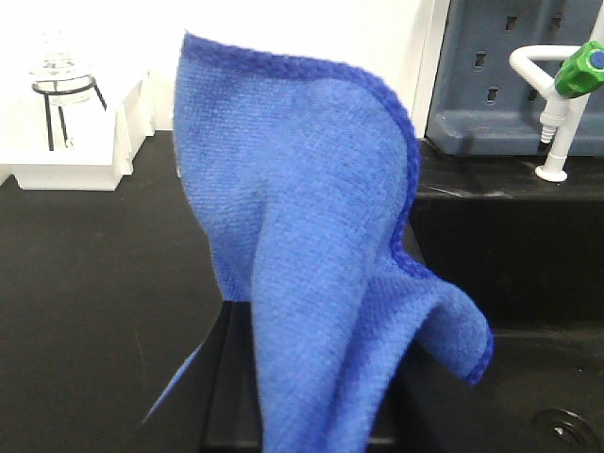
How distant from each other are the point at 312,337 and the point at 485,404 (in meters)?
0.029

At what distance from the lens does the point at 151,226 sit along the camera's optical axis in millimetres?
576

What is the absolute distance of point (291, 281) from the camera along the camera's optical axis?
0.088m

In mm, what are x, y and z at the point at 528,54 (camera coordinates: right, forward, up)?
(280, 582, 193)

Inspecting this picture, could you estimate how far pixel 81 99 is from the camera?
0.629 metres

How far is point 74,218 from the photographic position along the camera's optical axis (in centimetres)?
58.6

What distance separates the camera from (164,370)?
404mm

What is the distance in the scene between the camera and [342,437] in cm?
7.6

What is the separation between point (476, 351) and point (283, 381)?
4.9cm

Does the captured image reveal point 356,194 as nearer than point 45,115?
Yes

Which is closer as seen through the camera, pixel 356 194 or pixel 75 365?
pixel 356 194

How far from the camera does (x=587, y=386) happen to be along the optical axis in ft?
2.333

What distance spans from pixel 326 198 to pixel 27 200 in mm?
633

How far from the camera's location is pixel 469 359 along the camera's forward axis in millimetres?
104

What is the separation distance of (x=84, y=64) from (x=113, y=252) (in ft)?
0.877

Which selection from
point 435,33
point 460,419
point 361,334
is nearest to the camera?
point 460,419

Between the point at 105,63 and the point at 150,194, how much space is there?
0.263 metres

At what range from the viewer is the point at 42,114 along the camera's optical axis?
0.659 m

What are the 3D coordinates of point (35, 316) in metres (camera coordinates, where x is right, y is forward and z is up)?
(-0.253, 0.451, -0.101)

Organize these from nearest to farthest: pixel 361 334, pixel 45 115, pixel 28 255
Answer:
pixel 361 334
pixel 28 255
pixel 45 115

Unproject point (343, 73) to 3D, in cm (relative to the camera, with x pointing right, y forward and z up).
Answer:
(0.9, 10.1, 3.0)

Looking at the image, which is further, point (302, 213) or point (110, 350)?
point (110, 350)

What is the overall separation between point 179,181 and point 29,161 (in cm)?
18.4
